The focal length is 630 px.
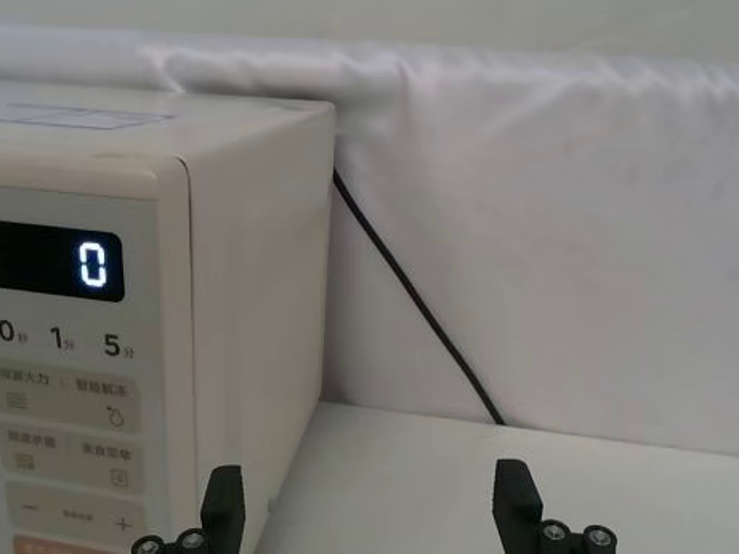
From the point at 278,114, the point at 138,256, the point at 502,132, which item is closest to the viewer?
the point at 138,256

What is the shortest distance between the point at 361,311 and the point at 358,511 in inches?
6.47

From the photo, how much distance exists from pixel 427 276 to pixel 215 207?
292mm

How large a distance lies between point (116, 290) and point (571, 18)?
0.478 m

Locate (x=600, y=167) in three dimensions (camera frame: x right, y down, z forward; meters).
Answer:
(0.165, -0.079, 0.457)

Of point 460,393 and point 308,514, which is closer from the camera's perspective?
point 308,514

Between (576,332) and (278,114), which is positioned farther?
(576,332)

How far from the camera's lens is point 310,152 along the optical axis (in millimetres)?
392

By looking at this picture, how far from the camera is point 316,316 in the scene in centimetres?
47.9

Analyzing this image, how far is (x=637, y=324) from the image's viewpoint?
49.4 centimetres

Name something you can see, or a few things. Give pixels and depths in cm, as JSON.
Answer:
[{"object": "control panel", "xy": [60, 415], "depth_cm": 22.4}]

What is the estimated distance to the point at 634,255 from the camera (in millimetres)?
475

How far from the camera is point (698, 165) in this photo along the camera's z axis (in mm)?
447

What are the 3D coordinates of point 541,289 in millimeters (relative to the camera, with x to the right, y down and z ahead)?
(133, 9, 496)

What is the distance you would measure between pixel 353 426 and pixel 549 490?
0.160 meters

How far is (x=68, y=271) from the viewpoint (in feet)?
0.672

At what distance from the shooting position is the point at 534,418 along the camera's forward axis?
1.763 ft

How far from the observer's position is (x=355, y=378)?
0.552 meters
